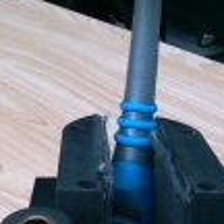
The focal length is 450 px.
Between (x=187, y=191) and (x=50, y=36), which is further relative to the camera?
(x=50, y=36)

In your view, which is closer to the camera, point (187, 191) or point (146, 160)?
point (187, 191)

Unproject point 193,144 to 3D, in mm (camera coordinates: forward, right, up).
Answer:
(93, 17, -7)

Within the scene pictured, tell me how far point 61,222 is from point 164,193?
2.5 cm

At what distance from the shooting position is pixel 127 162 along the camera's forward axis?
0.097 metres

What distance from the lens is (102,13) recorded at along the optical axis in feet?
5.092

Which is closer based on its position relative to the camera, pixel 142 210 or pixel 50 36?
pixel 142 210

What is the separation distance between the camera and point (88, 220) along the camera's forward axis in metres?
0.077

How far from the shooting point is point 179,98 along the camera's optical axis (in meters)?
0.421

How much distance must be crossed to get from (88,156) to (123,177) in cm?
1.3

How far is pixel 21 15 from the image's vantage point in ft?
1.951

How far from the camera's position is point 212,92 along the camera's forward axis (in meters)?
0.425

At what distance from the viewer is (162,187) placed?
9.1 centimetres

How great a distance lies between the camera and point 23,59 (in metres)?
0.502

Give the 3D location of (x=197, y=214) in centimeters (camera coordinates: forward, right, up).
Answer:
(7.6, 1.4, -1.7)

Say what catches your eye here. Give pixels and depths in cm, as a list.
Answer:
- toothbrush [140,100]: 10.1 cm
